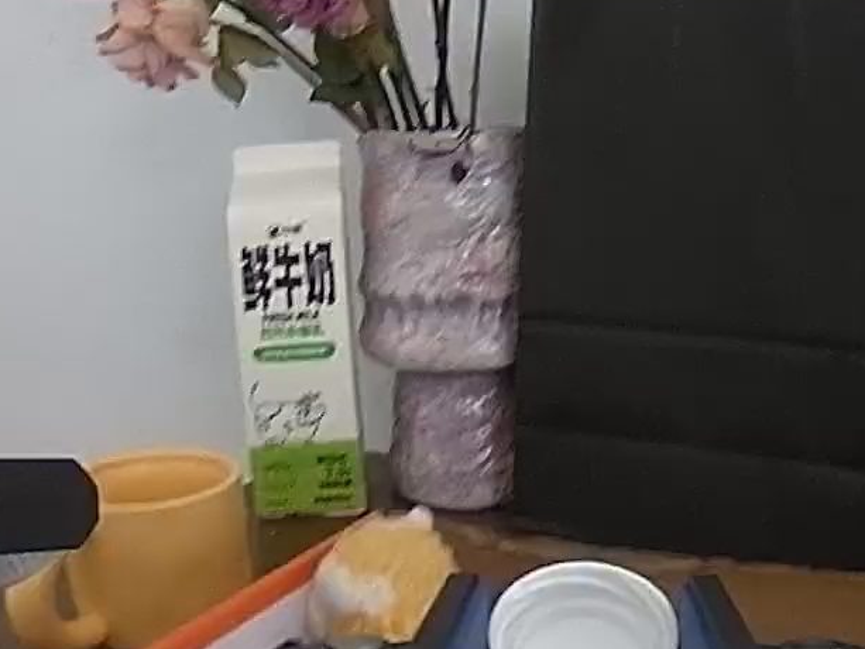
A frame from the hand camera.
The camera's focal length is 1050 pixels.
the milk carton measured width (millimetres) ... 74
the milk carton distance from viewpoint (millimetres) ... 624
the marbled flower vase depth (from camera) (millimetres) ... 622
